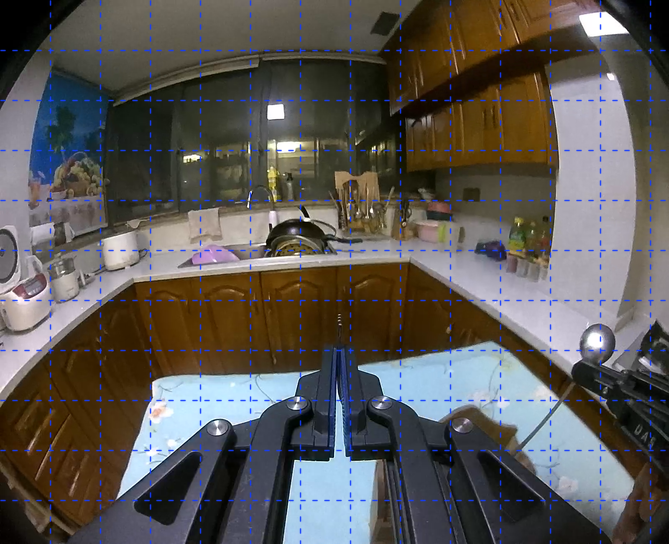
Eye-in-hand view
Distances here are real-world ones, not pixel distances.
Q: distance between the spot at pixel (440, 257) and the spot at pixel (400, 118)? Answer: 1.11 m
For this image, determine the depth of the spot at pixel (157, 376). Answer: 1.13 m
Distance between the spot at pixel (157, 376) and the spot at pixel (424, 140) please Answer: 2.09 m
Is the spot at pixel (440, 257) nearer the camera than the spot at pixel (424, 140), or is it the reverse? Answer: The spot at pixel (440, 257)
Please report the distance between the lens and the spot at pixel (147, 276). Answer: 1.01 m
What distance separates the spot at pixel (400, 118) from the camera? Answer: 1.53 m
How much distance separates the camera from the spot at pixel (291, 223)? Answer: 1.23 m
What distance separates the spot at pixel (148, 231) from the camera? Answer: 1.40 m
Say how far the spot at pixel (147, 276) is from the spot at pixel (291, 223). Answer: 0.77 m
